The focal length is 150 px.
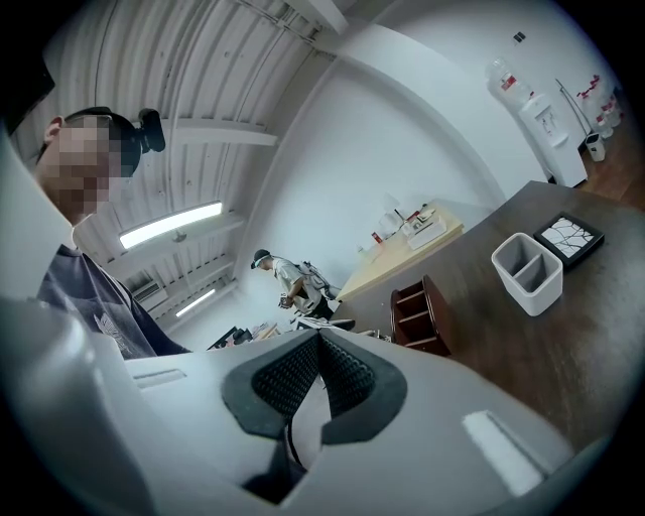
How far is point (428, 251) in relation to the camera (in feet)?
2.29

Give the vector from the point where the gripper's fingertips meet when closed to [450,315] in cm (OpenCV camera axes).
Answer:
(32.4, 9.6, 18.7)

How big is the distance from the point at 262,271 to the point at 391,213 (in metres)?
2.95

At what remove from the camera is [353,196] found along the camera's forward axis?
68.27 inches

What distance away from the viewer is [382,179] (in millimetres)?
1496

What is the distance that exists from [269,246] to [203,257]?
1778 millimetres

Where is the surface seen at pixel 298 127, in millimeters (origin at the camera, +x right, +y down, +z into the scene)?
(-294, -1653, 1628)

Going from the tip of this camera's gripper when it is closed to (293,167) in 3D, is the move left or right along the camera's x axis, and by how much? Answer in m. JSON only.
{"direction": "left", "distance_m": 0.377}

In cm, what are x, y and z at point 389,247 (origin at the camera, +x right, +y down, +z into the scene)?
(59.2, -6.7, 126.5)

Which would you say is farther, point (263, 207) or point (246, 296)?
point (246, 296)

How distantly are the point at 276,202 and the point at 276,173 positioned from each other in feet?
1.44

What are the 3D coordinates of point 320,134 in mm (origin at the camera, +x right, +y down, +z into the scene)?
(-7, -1458, 1565)

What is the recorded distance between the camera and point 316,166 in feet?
5.83

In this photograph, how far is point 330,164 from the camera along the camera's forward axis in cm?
169.2

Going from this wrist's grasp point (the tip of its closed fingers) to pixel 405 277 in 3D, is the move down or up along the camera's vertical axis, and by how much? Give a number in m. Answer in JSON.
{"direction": "down", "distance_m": 0.049}

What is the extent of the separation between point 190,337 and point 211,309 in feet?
3.35

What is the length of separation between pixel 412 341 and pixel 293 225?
2263mm

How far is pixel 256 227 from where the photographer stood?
9.216 ft

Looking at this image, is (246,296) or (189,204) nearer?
(189,204)

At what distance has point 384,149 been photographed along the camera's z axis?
134.3 cm

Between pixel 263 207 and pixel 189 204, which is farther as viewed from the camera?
pixel 263 207

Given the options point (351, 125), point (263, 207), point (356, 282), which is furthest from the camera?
point (263, 207)

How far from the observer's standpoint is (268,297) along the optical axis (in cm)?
384.1

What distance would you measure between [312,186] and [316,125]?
0.78 meters

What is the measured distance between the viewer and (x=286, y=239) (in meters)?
2.57

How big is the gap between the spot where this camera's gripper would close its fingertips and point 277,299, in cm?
384.6

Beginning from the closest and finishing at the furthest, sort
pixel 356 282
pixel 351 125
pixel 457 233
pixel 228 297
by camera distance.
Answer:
pixel 457 233
pixel 356 282
pixel 351 125
pixel 228 297
